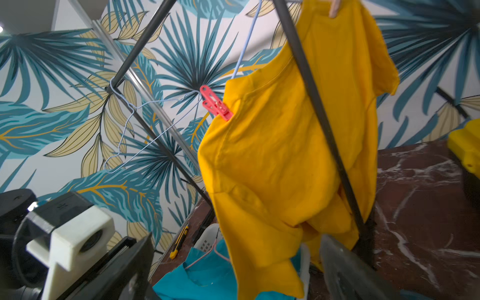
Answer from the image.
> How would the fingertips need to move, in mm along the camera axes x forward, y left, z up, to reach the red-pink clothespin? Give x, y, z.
(121, 18, 96)
